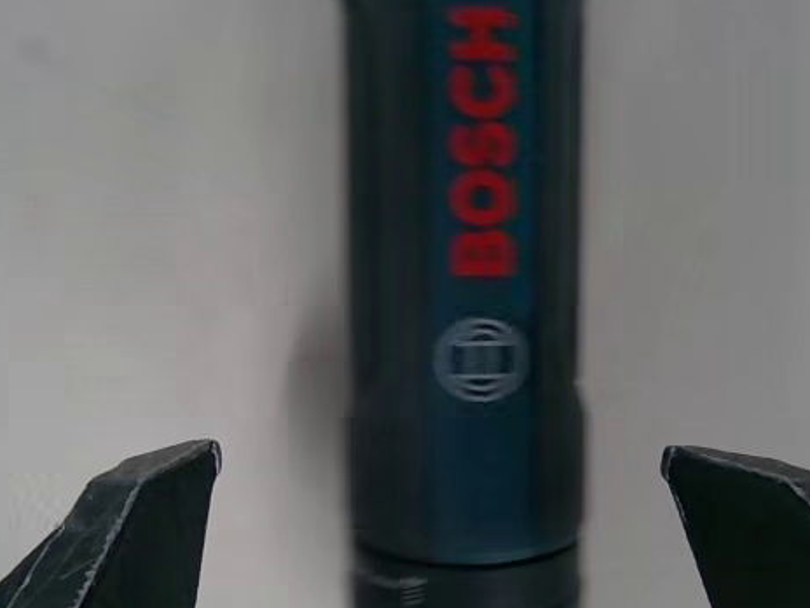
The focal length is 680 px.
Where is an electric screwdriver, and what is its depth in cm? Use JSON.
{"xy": [463, 58], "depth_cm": 8.3}
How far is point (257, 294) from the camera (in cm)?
11.5
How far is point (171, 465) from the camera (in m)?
0.083
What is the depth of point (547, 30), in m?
0.084
